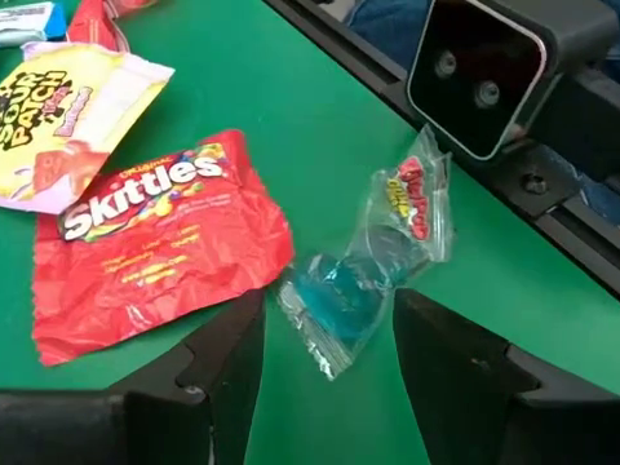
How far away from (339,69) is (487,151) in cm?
8.3

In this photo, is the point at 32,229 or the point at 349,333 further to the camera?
the point at 32,229

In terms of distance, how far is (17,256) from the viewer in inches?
5.48

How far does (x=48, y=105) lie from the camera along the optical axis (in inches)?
6.11

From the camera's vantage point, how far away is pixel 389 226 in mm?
125

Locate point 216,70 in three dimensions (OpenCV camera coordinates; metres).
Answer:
(-0.045, -0.077, 0.195)

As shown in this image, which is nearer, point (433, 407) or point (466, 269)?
point (433, 407)

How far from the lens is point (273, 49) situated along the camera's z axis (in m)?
0.202

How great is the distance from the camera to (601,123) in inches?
4.64

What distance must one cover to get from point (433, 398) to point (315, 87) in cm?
14.2

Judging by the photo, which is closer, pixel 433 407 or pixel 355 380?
pixel 433 407

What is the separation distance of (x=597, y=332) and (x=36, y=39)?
274 millimetres

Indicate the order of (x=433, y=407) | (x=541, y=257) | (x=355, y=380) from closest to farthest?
(x=433, y=407), (x=355, y=380), (x=541, y=257)

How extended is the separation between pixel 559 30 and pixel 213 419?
0.122 metres

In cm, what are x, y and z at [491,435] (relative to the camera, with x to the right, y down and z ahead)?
(2.7, 3.0, 6.4)

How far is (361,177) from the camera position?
15.5 cm

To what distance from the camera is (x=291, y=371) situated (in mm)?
116

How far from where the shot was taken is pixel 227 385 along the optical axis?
0.067 meters

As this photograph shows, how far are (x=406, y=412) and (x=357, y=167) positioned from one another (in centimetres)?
8.6

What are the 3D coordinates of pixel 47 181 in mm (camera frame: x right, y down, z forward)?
(-94, -18, 141)

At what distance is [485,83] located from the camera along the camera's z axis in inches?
5.10

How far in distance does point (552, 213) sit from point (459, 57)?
2.33 inches

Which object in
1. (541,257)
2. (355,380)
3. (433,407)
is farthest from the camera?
(541,257)
